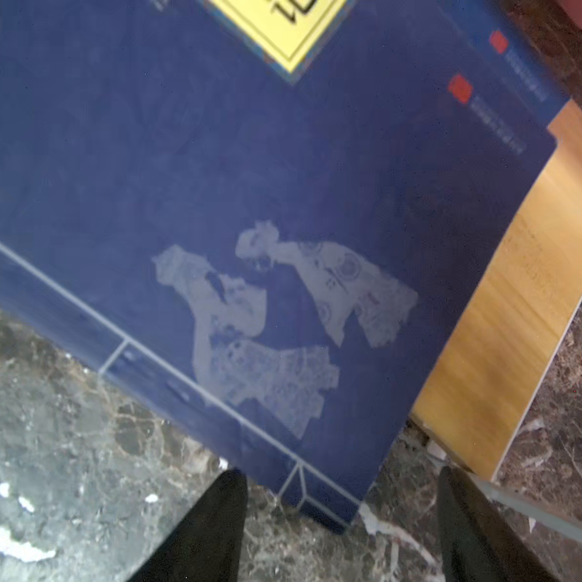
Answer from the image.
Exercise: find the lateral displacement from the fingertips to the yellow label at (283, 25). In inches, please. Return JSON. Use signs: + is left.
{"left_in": 0.6}
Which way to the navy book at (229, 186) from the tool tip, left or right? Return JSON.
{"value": "left"}
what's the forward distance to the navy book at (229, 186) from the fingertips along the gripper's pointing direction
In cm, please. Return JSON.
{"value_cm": 3.0}
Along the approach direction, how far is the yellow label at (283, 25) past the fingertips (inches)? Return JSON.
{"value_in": 2.3}
